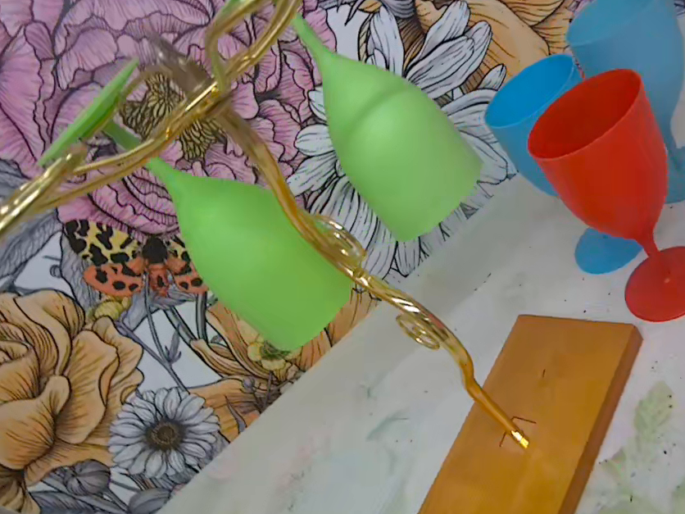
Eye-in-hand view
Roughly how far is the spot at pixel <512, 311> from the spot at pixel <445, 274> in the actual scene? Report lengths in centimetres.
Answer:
14.3
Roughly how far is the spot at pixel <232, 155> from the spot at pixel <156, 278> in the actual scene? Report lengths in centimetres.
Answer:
15.8
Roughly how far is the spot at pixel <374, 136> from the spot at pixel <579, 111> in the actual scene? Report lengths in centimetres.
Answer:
15.0
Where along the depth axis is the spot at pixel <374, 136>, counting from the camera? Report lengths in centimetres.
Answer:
36.1
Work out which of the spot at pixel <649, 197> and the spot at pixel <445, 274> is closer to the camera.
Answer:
spot at pixel <649, 197>
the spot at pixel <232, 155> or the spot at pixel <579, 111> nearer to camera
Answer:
spot at pixel <579, 111>
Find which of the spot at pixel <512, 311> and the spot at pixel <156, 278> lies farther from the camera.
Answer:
spot at pixel <156, 278>
